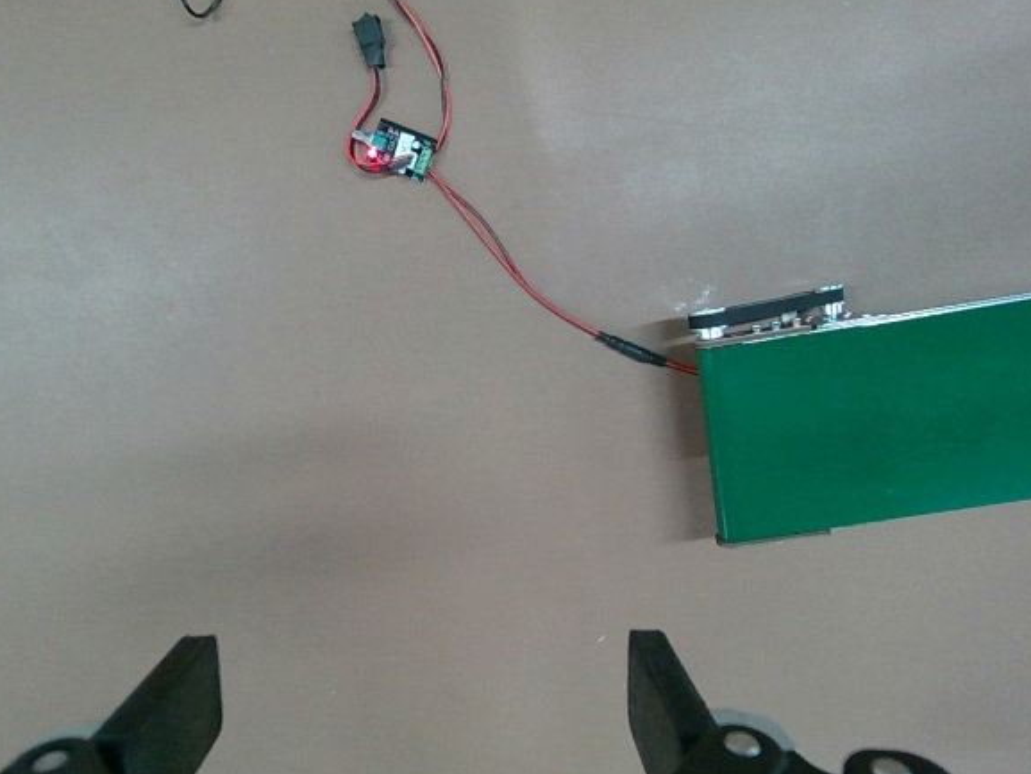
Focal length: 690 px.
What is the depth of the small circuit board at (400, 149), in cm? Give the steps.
Real size ≈ 5.1 cm
Edge pixels: (371, 137), (431, 162)
Apparent size = √((431 - 371)² + (162 - 137)²) = 65 px
Depth = focal length · real size / apparent size = 690 · 5.1 / 65 = 54.1 cm
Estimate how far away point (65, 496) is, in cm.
61.4
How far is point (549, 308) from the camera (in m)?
0.57
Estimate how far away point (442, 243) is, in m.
0.56
